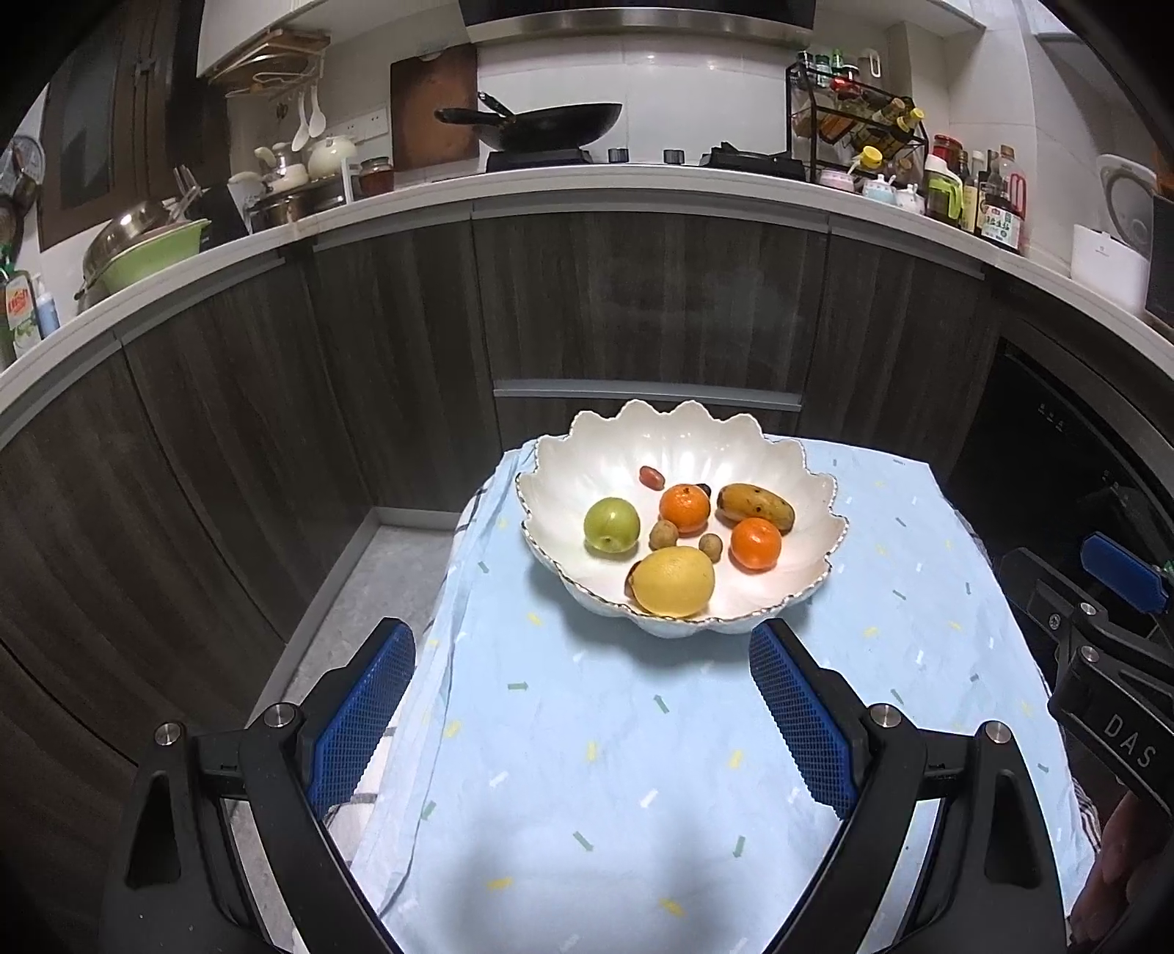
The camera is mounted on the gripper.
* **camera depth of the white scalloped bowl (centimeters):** 46.1
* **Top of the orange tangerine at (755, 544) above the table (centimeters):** 4.0
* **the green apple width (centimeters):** 4.7
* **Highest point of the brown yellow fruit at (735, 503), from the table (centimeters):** 4.9
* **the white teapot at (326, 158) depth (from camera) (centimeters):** 83.0
